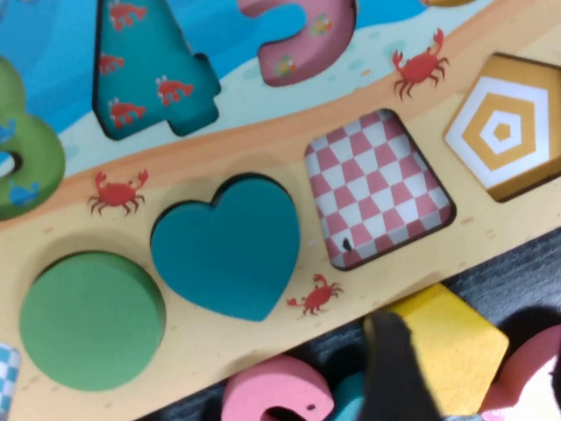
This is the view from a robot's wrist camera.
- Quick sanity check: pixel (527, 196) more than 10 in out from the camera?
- no
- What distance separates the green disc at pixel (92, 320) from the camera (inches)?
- I'd say 5.1 in.
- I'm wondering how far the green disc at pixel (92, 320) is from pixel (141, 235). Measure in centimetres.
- Roughly 2.3 cm in a straight line.
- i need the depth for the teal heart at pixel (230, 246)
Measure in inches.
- Close to 5.0 in.
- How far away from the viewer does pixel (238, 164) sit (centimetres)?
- Pixel (238, 164) sits about 13.1 cm away.
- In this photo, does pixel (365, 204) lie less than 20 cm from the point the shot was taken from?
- yes
